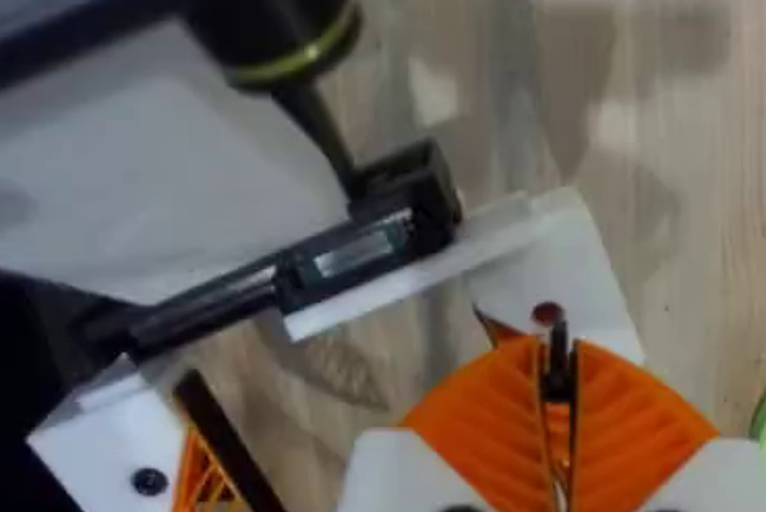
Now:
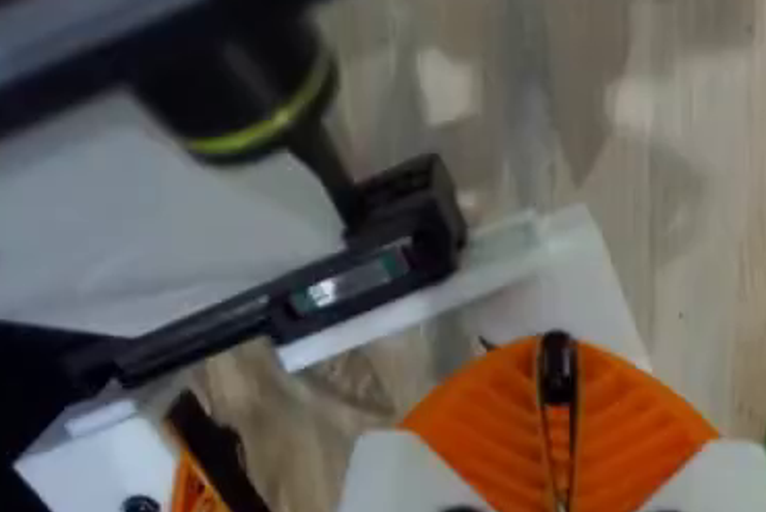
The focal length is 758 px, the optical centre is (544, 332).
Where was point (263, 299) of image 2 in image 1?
[271, 270]
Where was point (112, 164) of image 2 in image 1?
[149, 111]
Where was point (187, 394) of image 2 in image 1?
[194, 373]
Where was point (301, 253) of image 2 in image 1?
[307, 226]
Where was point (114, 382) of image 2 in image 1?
[125, 356]
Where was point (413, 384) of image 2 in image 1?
[408, 382]
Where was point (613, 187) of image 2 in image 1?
[599, 184]
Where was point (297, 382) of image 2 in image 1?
[293, 378]
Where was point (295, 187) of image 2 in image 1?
[304, 154]
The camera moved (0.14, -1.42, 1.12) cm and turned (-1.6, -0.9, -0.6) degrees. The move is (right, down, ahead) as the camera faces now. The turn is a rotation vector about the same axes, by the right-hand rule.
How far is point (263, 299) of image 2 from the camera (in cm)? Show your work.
Match in image 1: (271, 270)
Lens distortion: small
With the camera's turn undone = (271, 270) rotated by (1.6, 0.9, 0.6) degrees = (284, 246)
Parallax in y = 246 - 299 = -53 px
Pixels from centre = 246 - 332 = -86 px
Depth = (focal length * move down - pixels from centre * move ahead) / parallax = (758 * (-1.42) - (-86) * 1.12) / (-53) = (-1076.36 - (-96.32)) / (-53) = -980.04 / (-53) = 18.5 cm
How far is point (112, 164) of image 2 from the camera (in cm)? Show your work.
Match in image 1: (149, 111)
Lens distortion: small
With the camera's turn undone = (149, 111) rotated by (1.6, 0.9, 0.6) degrees = (163, 86)
Parallax in y = 86 - 164 = -78 px
Pixels from centre = 86 - 332 = -246 px
Depth = (focal length * move down - pixels from centre * move ahead) / parallax = (758 * (-1.42) - (-246) * 1.12) / (-78) = (-1076.36 - (-275.52)) / (-78) = -800.84 / (-78) = 10.3 cm
